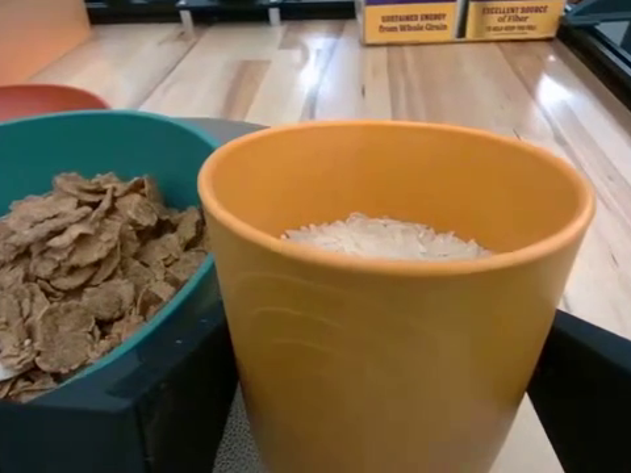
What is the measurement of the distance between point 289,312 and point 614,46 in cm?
43.6

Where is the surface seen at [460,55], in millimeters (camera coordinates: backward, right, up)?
(-411, 142, 177)

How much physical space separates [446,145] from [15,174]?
0.184 m

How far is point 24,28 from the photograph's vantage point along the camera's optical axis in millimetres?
423

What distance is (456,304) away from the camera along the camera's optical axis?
56 millimetres

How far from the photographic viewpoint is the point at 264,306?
2.64 inches

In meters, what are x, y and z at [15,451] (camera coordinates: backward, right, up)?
(-0.041, -0.028, -0.020)

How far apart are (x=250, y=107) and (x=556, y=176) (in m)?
0.299

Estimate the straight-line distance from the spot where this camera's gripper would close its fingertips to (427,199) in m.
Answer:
0.035

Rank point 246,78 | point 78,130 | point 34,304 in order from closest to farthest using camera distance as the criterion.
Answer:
point 34,304
point 78,130
point 246,78

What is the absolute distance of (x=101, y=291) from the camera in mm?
151

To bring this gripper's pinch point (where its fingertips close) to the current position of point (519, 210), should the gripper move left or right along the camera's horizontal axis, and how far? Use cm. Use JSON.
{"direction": "right", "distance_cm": 3.1}

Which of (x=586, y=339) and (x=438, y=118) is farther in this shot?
(x=438, y=118)

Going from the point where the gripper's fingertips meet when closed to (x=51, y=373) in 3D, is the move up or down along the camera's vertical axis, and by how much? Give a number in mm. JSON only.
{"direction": "down", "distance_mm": 23}

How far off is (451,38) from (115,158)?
1.208 ft

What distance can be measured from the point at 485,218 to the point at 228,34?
46.9cm

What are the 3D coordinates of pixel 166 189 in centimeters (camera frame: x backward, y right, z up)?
(-19.3, -6.5, 2.1)

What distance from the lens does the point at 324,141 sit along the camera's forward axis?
0.116 meters

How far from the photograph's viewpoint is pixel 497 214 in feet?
0.345

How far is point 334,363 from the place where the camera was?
0.212 ft

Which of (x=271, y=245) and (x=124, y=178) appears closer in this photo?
(x=271, y=245)

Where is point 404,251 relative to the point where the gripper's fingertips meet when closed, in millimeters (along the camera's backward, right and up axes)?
(-4, 6, 16)

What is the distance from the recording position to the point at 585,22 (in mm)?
398

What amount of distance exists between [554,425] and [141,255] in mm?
147

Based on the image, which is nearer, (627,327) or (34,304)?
(34,304)

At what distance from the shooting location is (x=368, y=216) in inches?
4.94

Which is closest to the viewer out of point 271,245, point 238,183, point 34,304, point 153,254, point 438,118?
point 271,245
